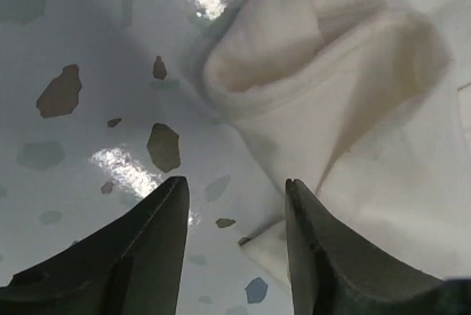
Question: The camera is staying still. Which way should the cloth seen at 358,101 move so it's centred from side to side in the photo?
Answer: left

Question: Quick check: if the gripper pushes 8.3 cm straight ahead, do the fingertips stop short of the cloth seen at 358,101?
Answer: no

